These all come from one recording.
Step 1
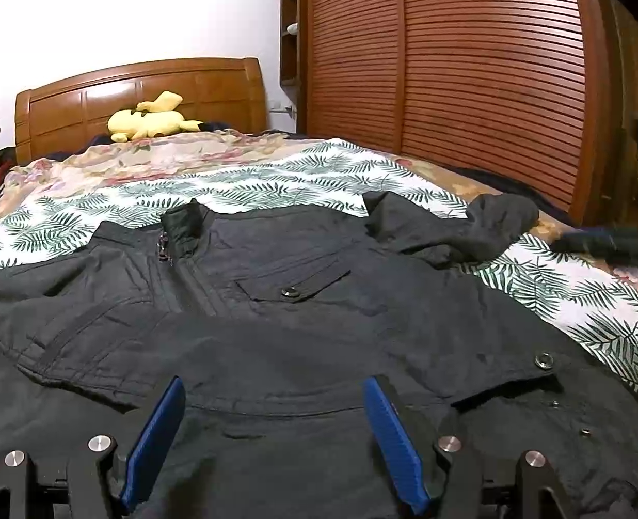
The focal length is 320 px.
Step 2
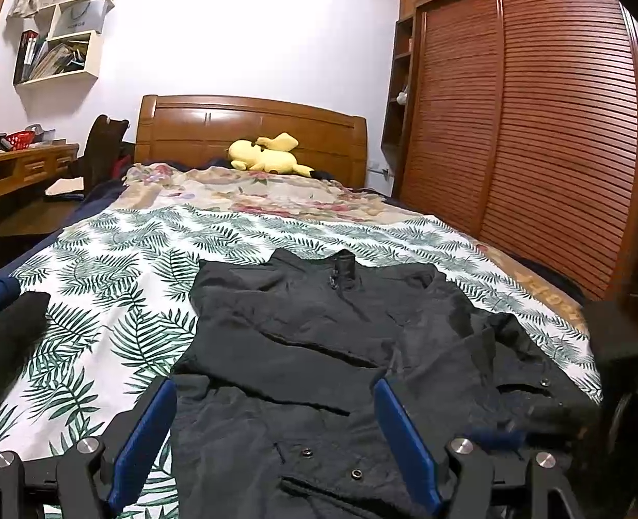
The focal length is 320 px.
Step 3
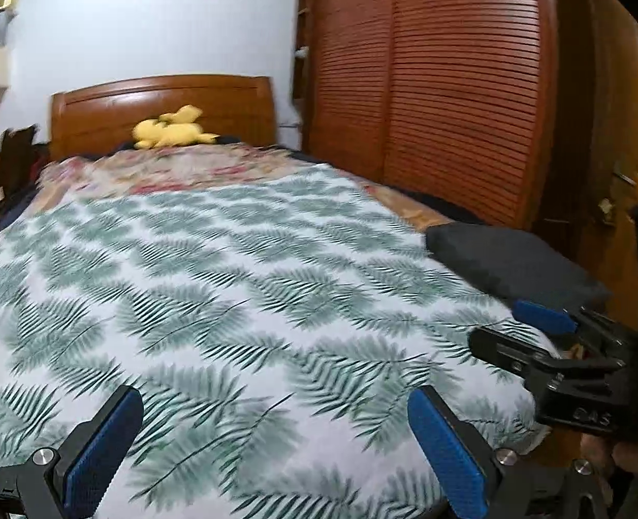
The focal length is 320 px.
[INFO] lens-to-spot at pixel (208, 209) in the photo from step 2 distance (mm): 883
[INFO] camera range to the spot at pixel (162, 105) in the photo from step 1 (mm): 1234
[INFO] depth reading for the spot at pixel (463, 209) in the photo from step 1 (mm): 531
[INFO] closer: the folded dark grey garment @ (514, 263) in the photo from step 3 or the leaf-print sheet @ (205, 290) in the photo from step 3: leaf-print sheet
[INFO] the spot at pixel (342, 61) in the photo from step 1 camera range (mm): 1154
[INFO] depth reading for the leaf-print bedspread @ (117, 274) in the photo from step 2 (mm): 407
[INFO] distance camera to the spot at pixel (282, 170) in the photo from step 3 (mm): 1184
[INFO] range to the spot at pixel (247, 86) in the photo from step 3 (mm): 1681
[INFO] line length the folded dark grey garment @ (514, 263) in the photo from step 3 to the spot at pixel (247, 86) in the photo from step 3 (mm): 1738
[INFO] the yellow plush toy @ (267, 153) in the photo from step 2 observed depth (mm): 1566
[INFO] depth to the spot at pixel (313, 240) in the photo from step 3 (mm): 638
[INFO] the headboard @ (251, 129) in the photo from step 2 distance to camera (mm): 1627
